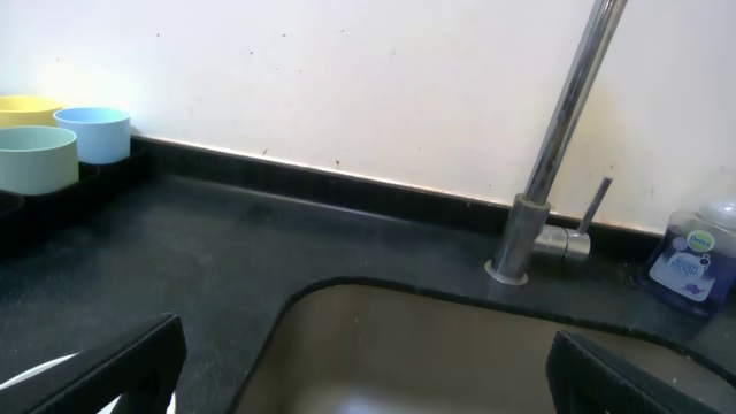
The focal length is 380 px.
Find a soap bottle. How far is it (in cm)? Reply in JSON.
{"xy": [688, 274], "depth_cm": 41.2}
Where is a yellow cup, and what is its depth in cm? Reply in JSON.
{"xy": [18, 116], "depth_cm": 42.1}
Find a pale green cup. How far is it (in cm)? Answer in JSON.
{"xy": [39, 165], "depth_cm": 35.3}
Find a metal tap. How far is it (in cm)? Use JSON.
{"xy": [524, 229], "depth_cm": 39.1}
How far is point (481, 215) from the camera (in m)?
0.490
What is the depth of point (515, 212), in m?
0.393
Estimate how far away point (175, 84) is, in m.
0.484
